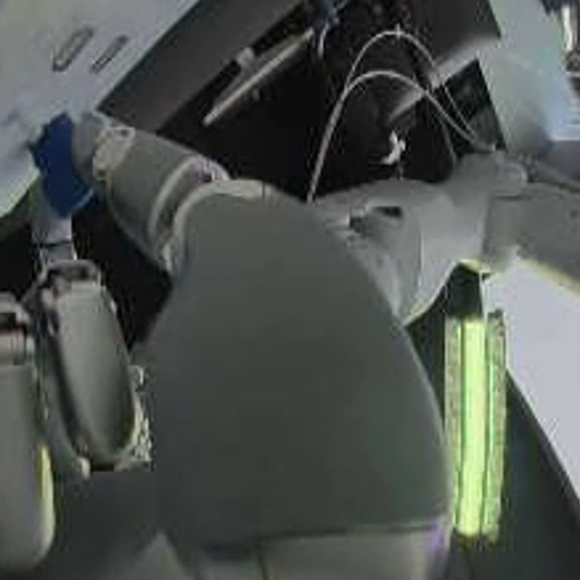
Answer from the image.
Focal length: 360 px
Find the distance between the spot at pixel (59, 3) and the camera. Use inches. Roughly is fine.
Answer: ~4in
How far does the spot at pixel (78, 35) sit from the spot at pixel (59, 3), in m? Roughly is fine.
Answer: ~0.03m
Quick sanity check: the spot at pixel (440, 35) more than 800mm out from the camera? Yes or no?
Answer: yes
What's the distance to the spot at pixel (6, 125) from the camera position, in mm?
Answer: ~132mm
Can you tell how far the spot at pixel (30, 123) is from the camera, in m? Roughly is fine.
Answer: ~0.15m
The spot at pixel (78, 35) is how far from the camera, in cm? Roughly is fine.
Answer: ~12cm
